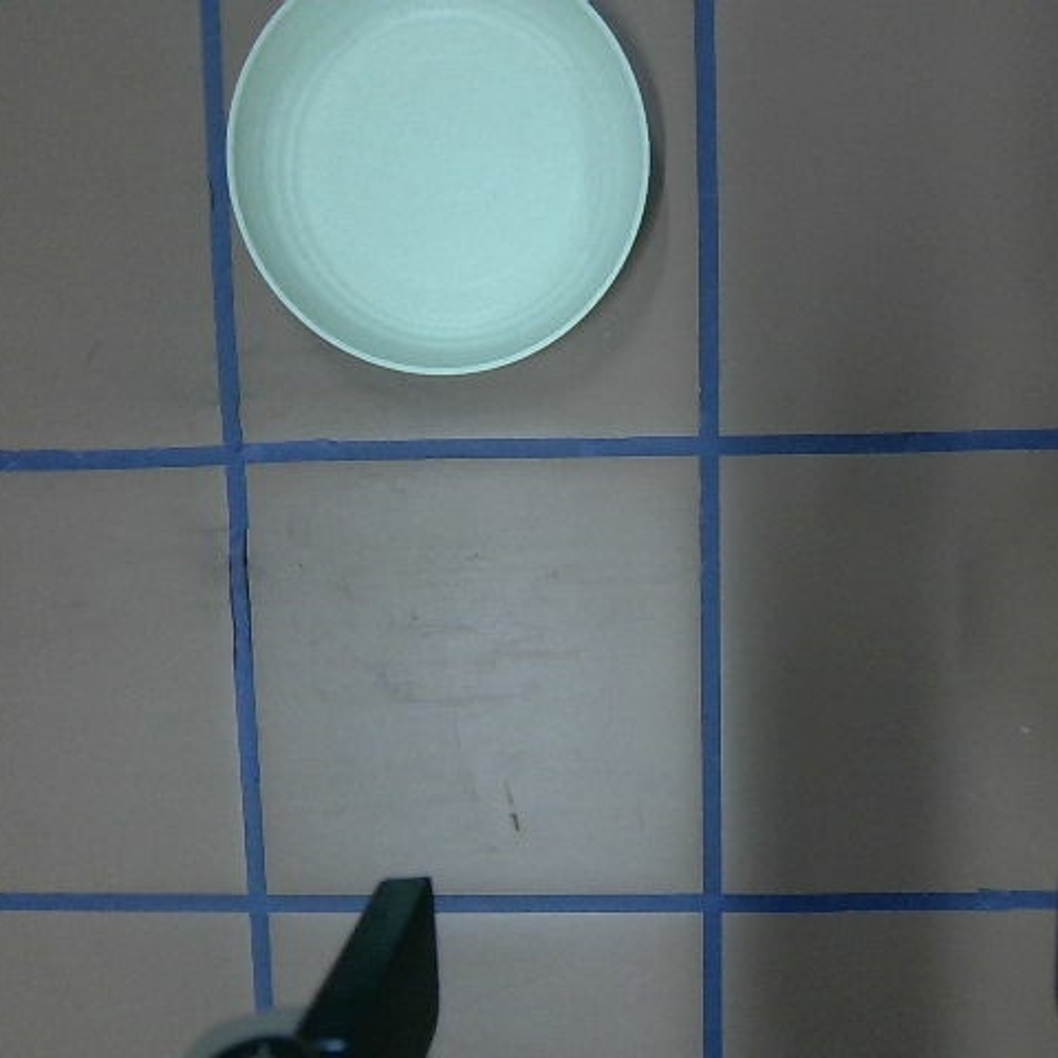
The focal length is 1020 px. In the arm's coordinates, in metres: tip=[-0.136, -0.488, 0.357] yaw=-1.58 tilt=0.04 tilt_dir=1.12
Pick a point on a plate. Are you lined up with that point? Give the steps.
Plate: at (441, 155)
Where the gripper would land: (710, 581)
Offset right in the picture ≈ -0.130 m
Offset up in the picture ≈ 0.211 m
Picture right, in the arm's axes = (cos(yaw), sin(yaw)) = (cos(-1.58), sin(-1.58)) = (-0.009, -1.000)
Picture up, in the arm's axes = (-sin(yaw), cos(yaw)) = (1.000, -0.009)
Move = offset right * picture right + offset up * picture up = -0.130 * (-0.009, -1.000) + 0.211 * (1.000, -0.009) = (0.212, 0.128) m
New position = tip + move = (-0.136, -0.488) + (0.212, 0.128) = (0.076, -0.360) m
Length of the move = sqrt(0.212^2 + 0.128^2) = 0.248 m
Lined up (within 0.02 m)? 0.248 >= 0.02, so no
